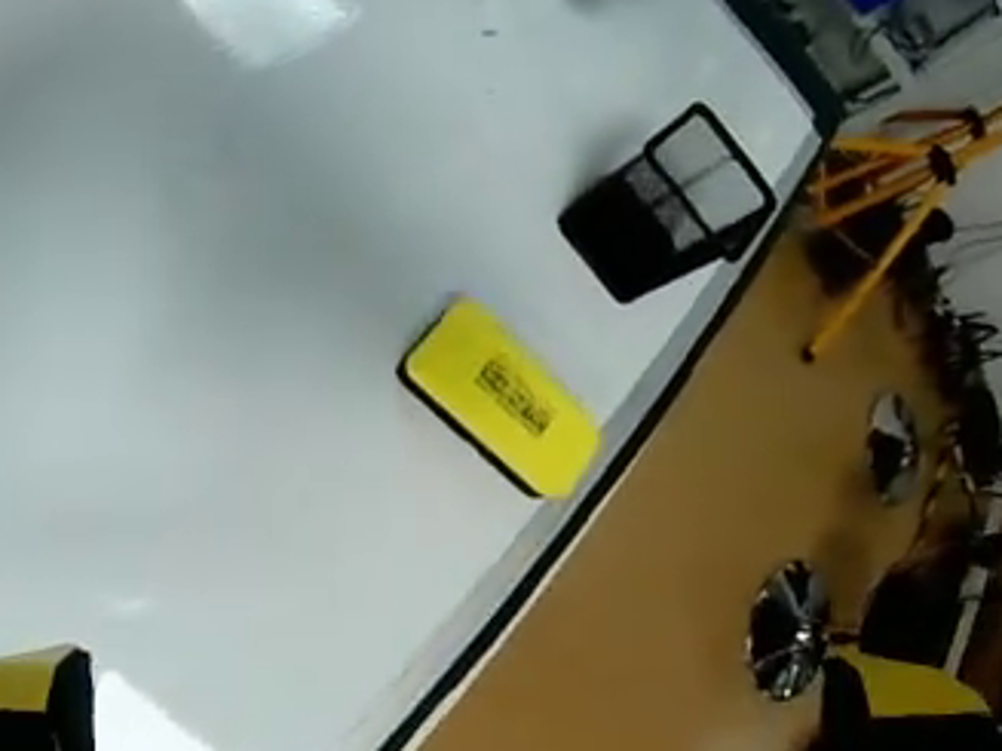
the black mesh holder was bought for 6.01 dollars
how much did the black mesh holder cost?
6.01 dollars
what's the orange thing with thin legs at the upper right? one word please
tripod
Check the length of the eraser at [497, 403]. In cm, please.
In real life, the eraser at [497, 403] is about 11.4 centimeters long.
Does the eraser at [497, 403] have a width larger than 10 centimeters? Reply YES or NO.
NO
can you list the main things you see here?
a whiteboard eraser, black mesh holder, white surface, orange tripod, shiny round metal things
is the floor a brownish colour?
yes, it's brown
